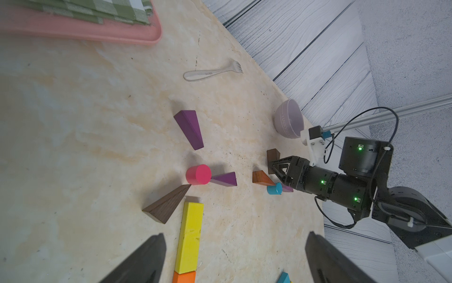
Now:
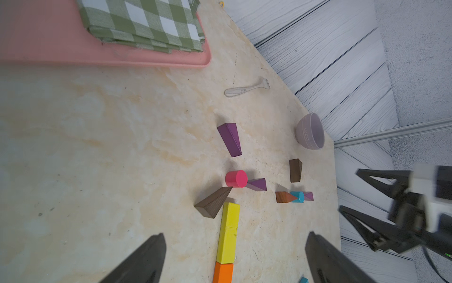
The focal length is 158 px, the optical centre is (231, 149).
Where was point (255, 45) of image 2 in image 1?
[224, 24]
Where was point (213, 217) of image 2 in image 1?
[164, 222]
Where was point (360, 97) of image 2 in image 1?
[340, 81]
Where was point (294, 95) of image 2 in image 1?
[273, 81]
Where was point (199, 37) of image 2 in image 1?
[144, 7]
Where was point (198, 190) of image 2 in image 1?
[148, 191]
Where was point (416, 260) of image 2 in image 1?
[395, 243]
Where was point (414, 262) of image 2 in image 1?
[393, 245]
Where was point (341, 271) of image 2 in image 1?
on the gripper
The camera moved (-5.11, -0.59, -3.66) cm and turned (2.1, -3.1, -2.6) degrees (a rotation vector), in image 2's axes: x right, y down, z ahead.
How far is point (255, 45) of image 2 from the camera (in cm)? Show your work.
Same point in image 1: (224, 24)
Lens distortion: small, but non-square pixels can throw off triangulation
Estimated depth: about 46.7 cm
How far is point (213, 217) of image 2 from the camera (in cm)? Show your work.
Same point in image 1: (164, 222)
Lens distortion: small, but non-square pixels can throw off triangulation
Estimated depth: about 23.7 cm
